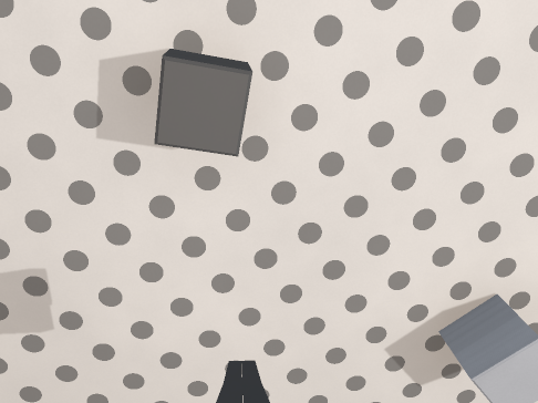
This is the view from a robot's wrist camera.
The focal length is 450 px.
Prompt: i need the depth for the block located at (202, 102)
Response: About 14.5 centimeters

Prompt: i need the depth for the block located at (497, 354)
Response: About 19.8 centimeters

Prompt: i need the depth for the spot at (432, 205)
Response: About 19.9 centimeters

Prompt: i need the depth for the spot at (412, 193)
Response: About 19.5 centimeters

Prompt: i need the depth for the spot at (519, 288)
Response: About 22.1 centimeters

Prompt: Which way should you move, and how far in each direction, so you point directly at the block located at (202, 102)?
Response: Left: 1.2 centimeters; up: 6.5 centimeters

